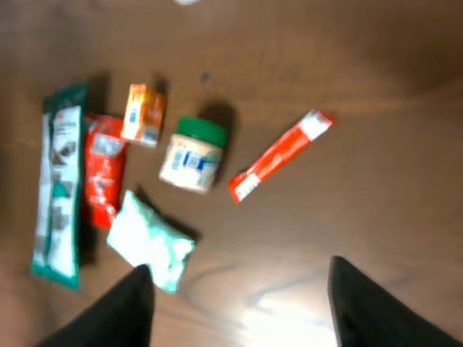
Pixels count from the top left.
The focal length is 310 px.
Q1. Compared to 0.01 meters, is the stick sachet wider? True or false?
A1. True.

Q2. What does the stick sachet measure lengthwise (m)?
A2. 0.152 meters.

Q3. depth from camera for the stick sachet
Report lengths in m.
A3. 0.376 meters.

